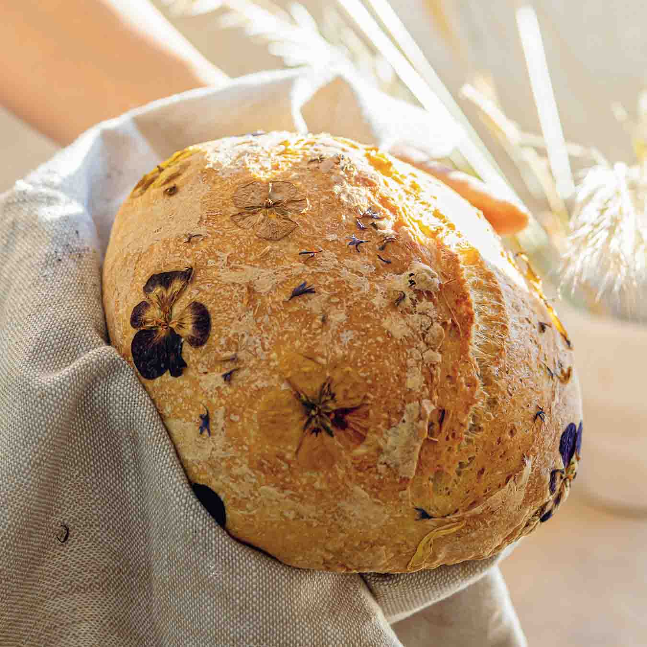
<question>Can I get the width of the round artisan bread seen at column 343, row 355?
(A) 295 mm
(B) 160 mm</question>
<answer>(B)</answer>
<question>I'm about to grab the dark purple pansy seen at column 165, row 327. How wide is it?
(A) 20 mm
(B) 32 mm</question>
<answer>(B)</answer>
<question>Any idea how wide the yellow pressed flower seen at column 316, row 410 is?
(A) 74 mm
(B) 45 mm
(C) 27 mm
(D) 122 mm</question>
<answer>(B)</answer>
